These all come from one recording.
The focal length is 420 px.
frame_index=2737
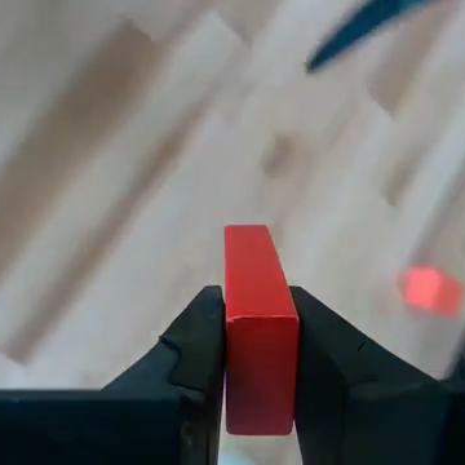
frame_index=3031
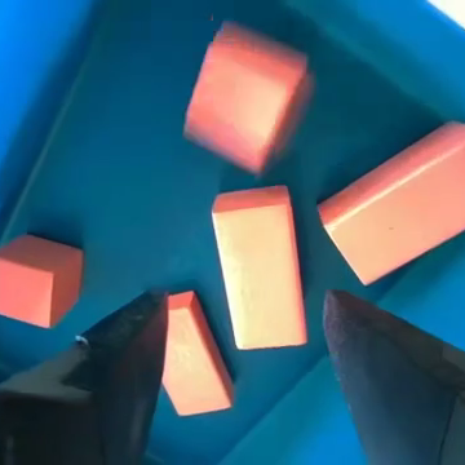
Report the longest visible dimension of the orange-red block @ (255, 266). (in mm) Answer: 65 millimeters
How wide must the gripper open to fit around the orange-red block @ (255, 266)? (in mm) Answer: 29 millimeters
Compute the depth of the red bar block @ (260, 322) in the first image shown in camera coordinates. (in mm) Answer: 82 millimeters
